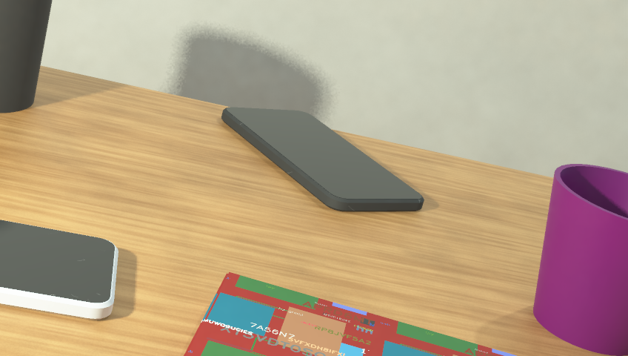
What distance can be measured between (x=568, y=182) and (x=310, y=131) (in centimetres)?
21.9

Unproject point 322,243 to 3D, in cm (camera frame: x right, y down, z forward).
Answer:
(0.5, 3.6, 66.6)

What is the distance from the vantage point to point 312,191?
0.729m

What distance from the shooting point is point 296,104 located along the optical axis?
116.6 cm

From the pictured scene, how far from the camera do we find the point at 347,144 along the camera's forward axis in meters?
0.811

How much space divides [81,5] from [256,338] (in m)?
0.671

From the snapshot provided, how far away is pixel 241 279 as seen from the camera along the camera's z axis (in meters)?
0.562

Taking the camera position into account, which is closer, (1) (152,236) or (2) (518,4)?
(1) (152,236)

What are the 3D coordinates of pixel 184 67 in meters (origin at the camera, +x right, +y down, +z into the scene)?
(-0.121, -0.103, 1.145)

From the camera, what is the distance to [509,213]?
31.12 inches

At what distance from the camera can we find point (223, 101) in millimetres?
1159

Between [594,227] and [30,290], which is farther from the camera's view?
[594,227]

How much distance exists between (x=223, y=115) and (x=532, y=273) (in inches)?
9.34

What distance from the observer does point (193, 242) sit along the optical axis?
2.047 feet

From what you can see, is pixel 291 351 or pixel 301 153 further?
pixel 301 153

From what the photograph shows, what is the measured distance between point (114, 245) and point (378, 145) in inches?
12.33

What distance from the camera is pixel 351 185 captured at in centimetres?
73.8
